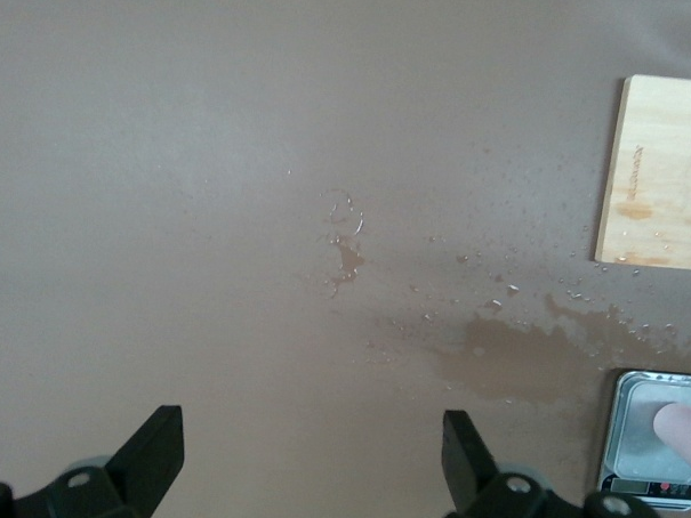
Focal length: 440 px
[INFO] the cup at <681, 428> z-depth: 21.4 in
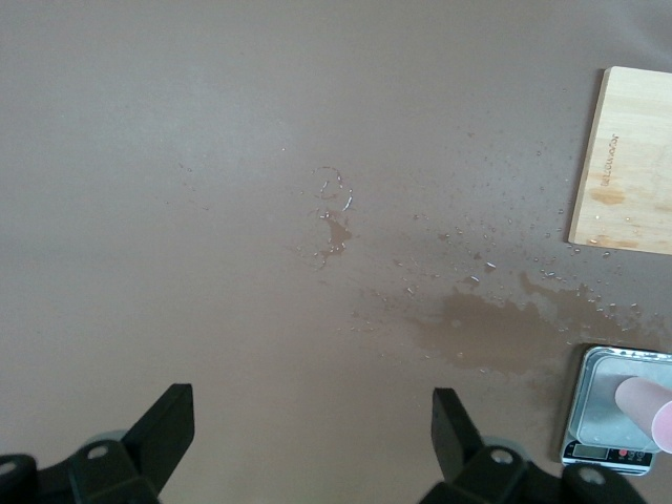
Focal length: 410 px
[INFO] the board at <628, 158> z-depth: 21.9 in
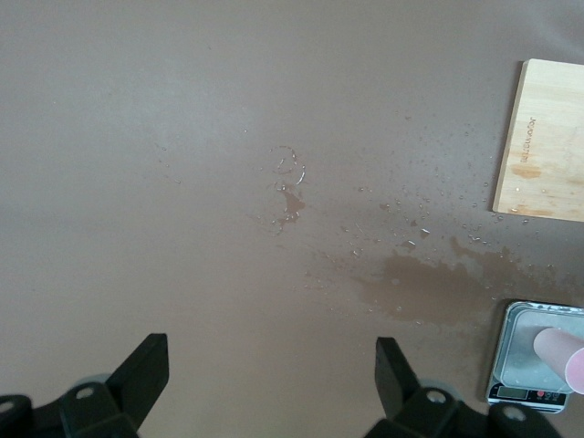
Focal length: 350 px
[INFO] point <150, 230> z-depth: 23.0 in
